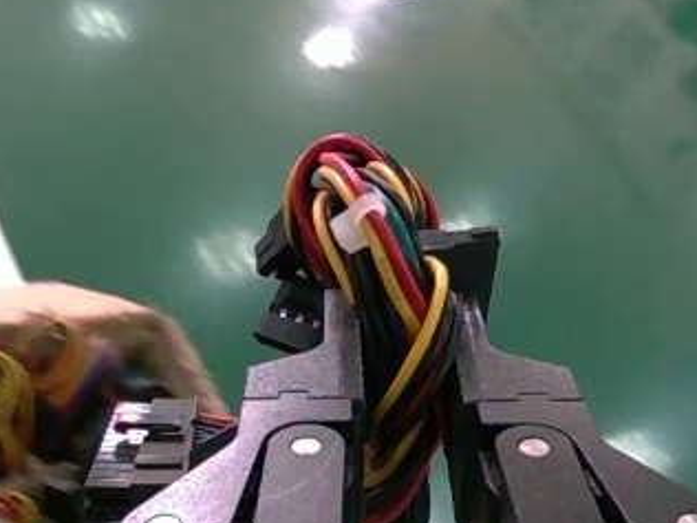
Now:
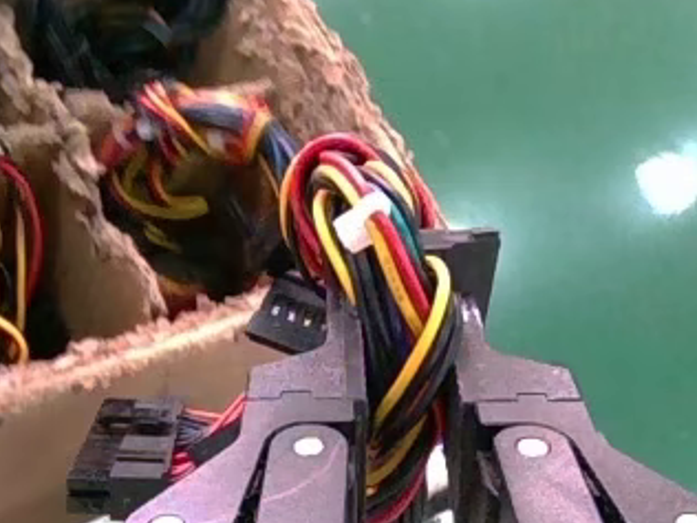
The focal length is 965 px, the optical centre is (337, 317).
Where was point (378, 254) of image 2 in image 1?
moved
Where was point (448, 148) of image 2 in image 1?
hidden
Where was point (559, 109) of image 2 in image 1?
hidden
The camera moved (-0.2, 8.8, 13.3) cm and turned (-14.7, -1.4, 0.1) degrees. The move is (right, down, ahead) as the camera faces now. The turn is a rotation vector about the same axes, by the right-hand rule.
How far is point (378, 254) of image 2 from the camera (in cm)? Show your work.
In image 1: it moved, so can't triangulate
Depth by eye ~ 14.2 cm
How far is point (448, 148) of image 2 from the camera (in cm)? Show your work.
In image 1: hidden, so can't triangulate
Depth by eye ~ 169.9 cm
